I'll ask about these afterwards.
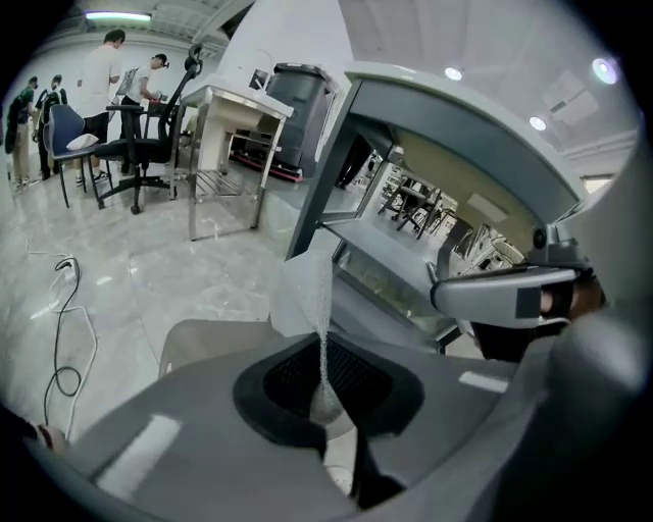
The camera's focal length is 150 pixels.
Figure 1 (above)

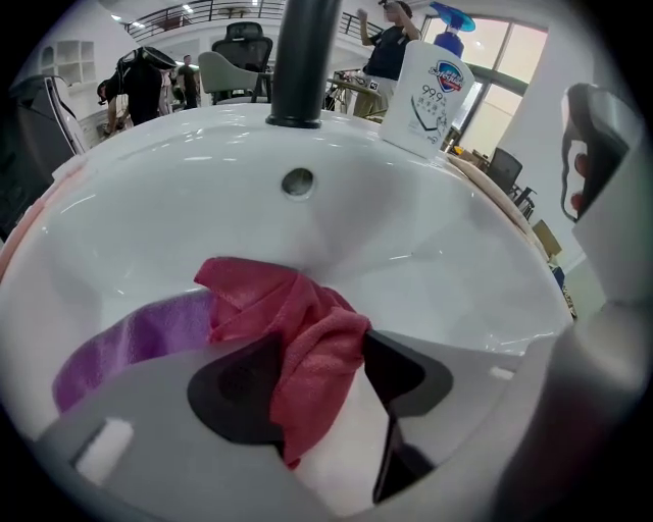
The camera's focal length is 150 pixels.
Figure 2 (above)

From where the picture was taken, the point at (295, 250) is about 13.6 cm away.
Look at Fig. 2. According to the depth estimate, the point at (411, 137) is 11.9 cm from the camera.
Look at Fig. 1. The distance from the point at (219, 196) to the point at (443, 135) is 90.4 cm.
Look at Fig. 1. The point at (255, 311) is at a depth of 56.6 cm.
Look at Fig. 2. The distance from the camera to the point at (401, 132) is 11.9 cm.
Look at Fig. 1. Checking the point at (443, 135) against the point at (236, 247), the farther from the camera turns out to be the point at (236, 247).
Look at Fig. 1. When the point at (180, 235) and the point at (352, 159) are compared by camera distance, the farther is the point at (352, 159).
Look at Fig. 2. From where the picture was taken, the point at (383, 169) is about 11.3 cm away.
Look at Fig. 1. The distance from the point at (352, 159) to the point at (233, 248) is 229.9 cm.
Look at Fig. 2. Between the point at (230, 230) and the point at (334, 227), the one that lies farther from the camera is the point at (334, 227).
